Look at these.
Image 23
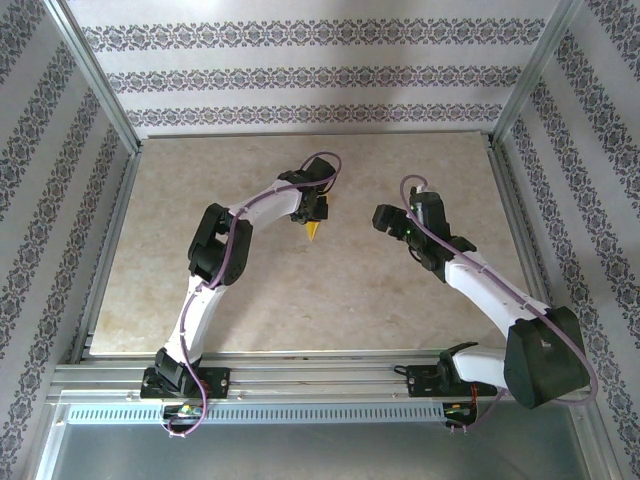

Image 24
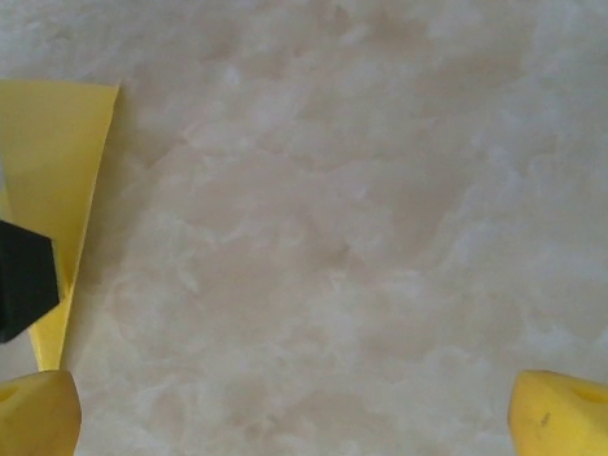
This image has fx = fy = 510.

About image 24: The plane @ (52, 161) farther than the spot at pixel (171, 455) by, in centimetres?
7.6 cm farther.
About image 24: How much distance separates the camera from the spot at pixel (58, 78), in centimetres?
About 38.4 cm from the camera.
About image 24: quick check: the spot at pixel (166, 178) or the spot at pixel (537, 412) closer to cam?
The spot at pixel (537, 412) is closer to the camera.
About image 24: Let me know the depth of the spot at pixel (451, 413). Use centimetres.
Close to 21.1 cm.
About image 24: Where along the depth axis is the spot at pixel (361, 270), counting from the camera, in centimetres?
Around 24.5 cm.
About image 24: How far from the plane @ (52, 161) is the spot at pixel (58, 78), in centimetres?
approx 9.6 cm
